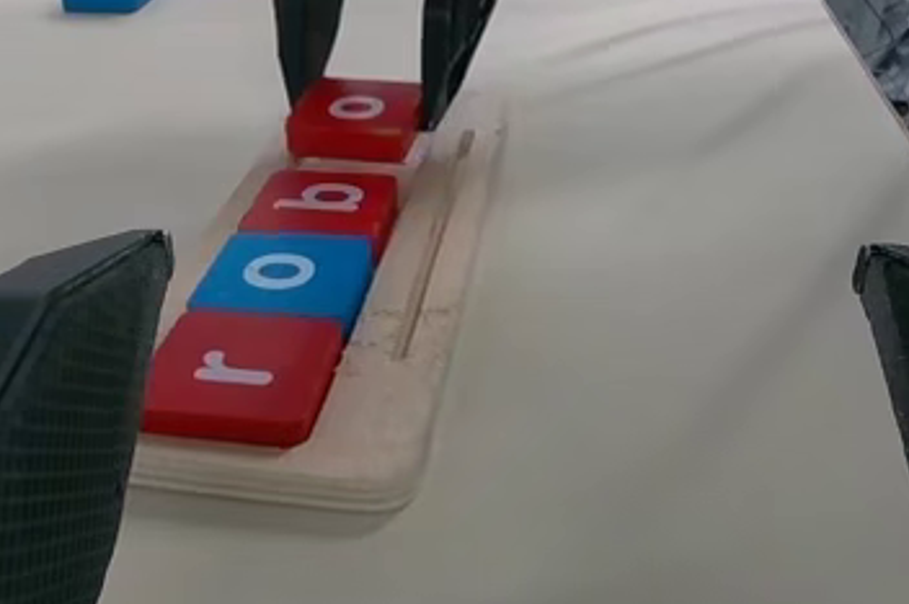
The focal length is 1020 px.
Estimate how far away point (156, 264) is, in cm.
9.8
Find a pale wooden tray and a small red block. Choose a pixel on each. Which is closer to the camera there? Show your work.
Pale wooden tray: pixel (360, 463), depth: about 15.9 cm
Small red block: pixel (349, 120), depth: about 24.4 cm
Comparison: 15.9 < 24.4
Closer: pale wooden tray
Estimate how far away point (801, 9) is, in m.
0.411
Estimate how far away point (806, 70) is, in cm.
34.3
